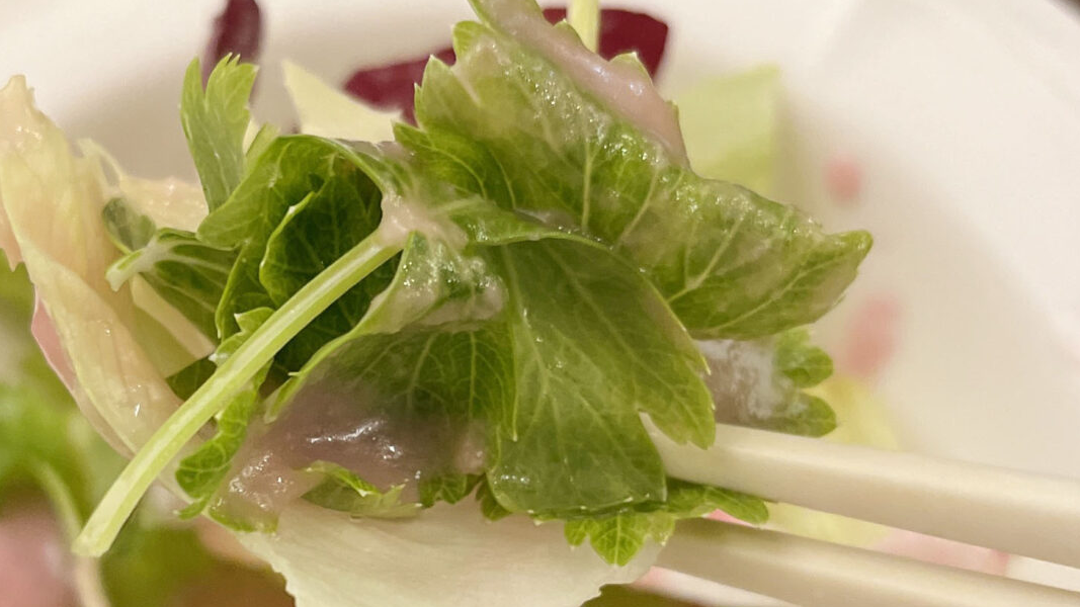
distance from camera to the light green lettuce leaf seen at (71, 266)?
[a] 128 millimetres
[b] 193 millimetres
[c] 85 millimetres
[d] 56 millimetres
[a]

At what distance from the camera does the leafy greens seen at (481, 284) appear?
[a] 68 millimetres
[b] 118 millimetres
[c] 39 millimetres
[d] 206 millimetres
[b]

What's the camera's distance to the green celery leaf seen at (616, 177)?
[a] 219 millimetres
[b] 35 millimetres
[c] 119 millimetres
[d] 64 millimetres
[c]

